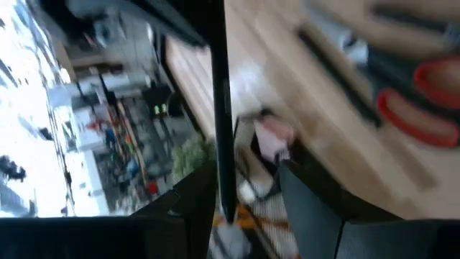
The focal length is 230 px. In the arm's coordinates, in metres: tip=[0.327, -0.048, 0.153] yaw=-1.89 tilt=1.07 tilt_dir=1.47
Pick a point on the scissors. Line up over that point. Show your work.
Scissors: pixel (417, 106)
Where the gripper would land: (429, 102)
Error right in the picture ~ -0.007 m
Error up in the picture ~ -0.005 m
Picture right, in the arm's axes = (cos(yaw), sin(yaw)) = (cos(-1.89), sin(-1.89)) = (-0.314, -0.949)
Picture up, in the arm's axes = (-sin(yaw), cos(yaw)) = (0.949, -0.314)
Move = error right * picture right + error up * picture up = -0.007 * (-0.314, -0.949) + (-0.005) * (0.949, -0.314) = (-0.003, 0.008) m
Goal = tip + move = (0.327, -0.048) + (-0.003, 0.008) = (0.324, -0.040) m
Length of the move = sqrt((-0.003)**2 + 0.008**2) = 0.009 m
Already lined up (within 0.02 m)? 0.009 < 0.02, so yes
